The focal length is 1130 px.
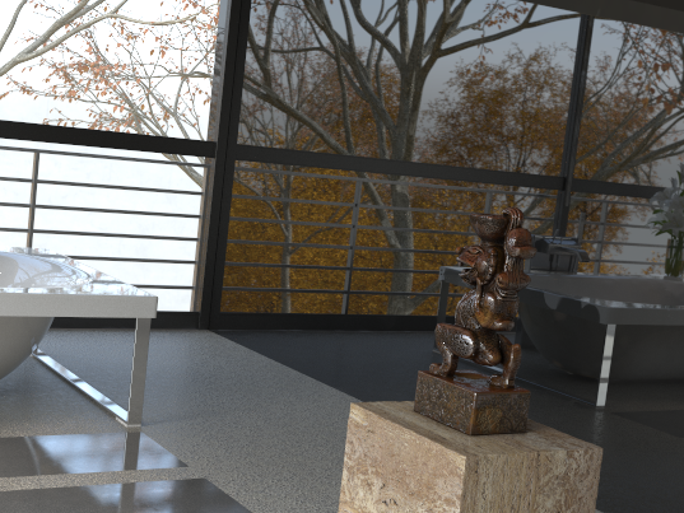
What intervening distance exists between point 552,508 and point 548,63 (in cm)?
265

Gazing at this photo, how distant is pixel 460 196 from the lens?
15.1ft

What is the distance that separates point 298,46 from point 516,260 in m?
4.06

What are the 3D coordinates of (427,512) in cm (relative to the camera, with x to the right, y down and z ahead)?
(13, 41, 180)

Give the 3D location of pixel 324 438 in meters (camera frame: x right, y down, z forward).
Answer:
(-0.07, 0.71, 4.42)

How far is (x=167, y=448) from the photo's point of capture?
13.2 ft

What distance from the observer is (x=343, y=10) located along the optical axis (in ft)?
17.7

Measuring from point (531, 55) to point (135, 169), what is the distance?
4.31 meters

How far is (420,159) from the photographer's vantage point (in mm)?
4834

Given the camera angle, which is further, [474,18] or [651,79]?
[474,18]

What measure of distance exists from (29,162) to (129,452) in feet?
13.2

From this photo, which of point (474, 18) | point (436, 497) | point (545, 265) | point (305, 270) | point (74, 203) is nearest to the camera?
point (436, 497)

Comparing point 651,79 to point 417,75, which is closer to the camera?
point 651,79

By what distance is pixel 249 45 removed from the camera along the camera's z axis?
621cm

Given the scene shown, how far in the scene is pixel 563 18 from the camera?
4144mm

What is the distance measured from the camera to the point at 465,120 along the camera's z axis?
4.59 metres

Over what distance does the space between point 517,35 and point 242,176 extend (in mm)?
2262

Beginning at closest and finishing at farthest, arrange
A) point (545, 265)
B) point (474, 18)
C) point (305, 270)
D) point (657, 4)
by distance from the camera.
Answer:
point (657, 4), point (545, 265), point (474, 18), point (305, 270)

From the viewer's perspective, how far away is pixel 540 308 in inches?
165

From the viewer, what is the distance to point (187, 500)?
11.4 ft

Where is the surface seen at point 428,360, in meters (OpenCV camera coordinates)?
(0.36, 0.44, 4.74)

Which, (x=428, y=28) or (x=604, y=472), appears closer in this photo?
(x=604, y=472)

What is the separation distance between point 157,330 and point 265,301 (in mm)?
756
